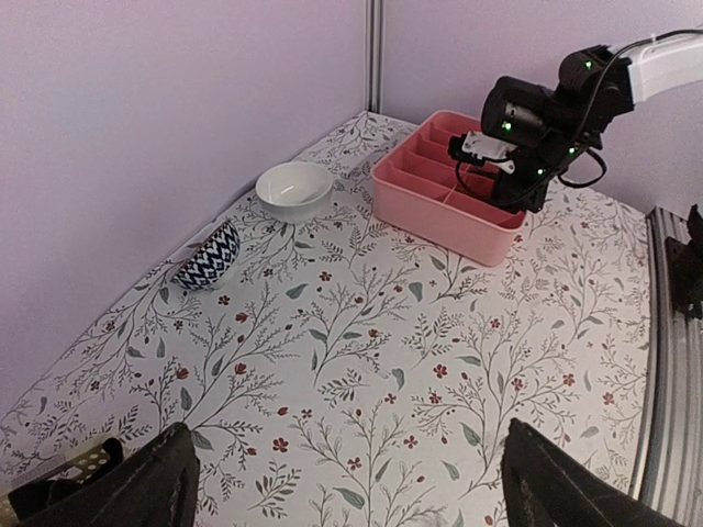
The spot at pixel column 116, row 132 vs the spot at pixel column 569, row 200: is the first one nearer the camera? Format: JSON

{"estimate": true}

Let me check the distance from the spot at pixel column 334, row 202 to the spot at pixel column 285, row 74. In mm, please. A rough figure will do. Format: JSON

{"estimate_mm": 254}

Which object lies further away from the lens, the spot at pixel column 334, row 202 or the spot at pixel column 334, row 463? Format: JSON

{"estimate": "spot at pixel column 334, row 202"}

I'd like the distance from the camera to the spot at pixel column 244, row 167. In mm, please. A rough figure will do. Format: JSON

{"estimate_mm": 623}

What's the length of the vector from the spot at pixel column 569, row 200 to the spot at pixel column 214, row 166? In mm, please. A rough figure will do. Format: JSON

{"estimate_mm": 652}

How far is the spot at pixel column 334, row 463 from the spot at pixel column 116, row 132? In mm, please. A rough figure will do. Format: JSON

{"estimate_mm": 459}

